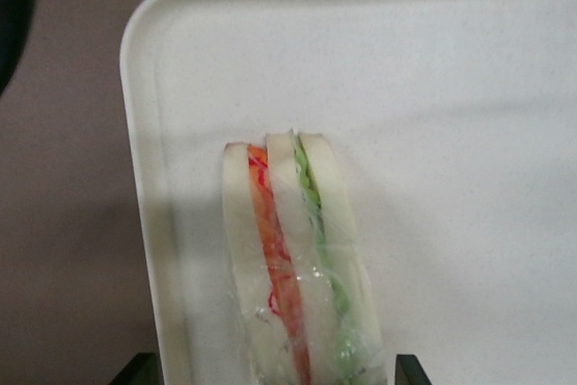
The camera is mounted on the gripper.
Q: Tell me how to nudge the arm so it's aiming right at the tray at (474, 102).
A: right 8.6cm, up 10.6cm
Q: how far ahead along the gripper direction is the tray
A: approx. 3.4cm
